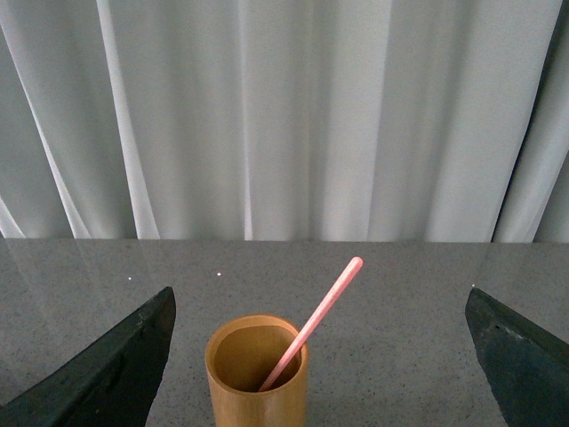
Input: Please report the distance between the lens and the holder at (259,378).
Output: 13.0 in
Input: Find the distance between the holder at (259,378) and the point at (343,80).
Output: 16.2 in
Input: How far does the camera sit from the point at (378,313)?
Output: 19.7 in
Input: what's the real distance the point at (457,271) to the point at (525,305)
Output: 4.1 in
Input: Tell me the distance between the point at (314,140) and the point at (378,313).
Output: 11.4 in
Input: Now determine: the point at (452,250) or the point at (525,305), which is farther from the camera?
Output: The point at (452,250)
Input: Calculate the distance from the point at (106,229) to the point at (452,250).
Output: 25.6 in
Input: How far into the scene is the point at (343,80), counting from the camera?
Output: 20.3 in
